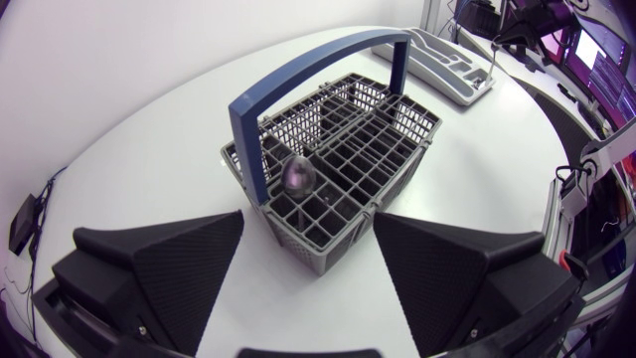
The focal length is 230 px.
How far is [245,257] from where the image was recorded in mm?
267

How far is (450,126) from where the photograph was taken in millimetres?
403

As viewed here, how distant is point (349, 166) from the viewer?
0.675 feet

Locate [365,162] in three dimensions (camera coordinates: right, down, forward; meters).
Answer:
(0.053, 0.000, 0.208)

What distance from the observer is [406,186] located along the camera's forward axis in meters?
0.322

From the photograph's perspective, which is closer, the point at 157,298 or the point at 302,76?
the point at 157,298

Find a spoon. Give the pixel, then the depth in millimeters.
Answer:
(298,173), 172 millimeters

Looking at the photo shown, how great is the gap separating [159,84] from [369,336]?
0.731 metres

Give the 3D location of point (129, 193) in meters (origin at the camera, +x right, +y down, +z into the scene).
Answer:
(-0.345, 0.060, 0.331)

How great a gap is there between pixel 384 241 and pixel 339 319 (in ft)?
0.601

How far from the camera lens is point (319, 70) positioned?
0.459 ft

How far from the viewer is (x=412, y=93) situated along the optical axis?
47.4 cm

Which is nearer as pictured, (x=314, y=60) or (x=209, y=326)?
(x=314, y=60)

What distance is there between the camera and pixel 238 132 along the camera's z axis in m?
0.132

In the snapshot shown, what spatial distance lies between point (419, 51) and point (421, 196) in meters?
0.453

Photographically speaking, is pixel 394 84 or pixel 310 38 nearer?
pixel 394 84

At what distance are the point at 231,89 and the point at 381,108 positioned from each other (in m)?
0.389

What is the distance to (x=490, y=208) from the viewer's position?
28.3cm
